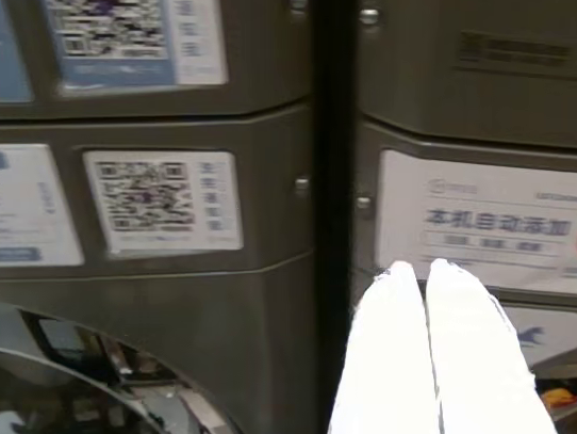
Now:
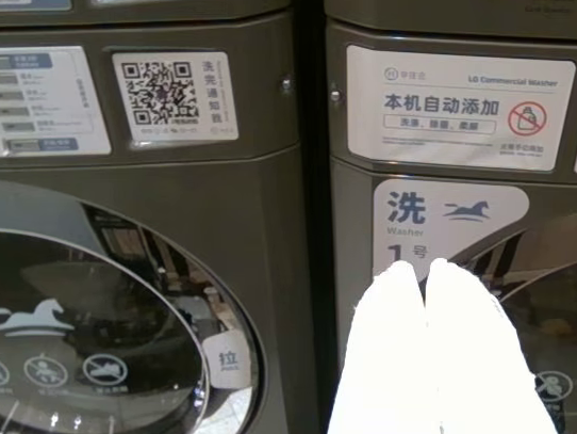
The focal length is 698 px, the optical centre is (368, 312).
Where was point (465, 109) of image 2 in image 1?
[527, 228]
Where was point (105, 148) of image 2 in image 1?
[76, 259]
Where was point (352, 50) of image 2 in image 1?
[390, 156]
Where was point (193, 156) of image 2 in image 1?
[185, 267]
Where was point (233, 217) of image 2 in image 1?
[231, 331]
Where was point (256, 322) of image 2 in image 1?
out of view
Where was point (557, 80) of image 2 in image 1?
out of view
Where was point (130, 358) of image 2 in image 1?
out of view
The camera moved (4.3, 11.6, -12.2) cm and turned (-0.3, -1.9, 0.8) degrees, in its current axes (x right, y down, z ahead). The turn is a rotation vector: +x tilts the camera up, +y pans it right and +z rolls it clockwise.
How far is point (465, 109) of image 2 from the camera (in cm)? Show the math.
In image 1: (527, 228)
Lens distortion: small
Corrected for the turn = (527, 228) rotated by (0.3, 1.9, -0.8) degrees = (550, 221)
Shift in y = 221 − 109 = 112 px
Pixels from centre = 221 − 312 = -91 px
Depth = (focal length × move down − pixels from centre × move ahead) / shift = (698 × 11.6 − (-91) × (-12.2)) / 112 = (8096.8 − 1110.2) / 112 = 6986.6 / 112 = 62.4 cm
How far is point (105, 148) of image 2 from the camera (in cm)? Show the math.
In image 1: (76, 259)
Lens distortion: small
Corrected for the turn = (76, 259) rotated by (0.3, 1.9, -0.8) degrees = (102, 260)
Shift in y = 260 − 148 = 112 px
Pixels from centre = 260 − 312 = -52 px
Depth = (focal length × move down − pixels from centre × move ahead) / shift = (698 × 11.6 − (-52) × (-12.2)) / 112 = (8096.8 − 634.4) / 112 = 7462.4 / 112 = 66.6 cm
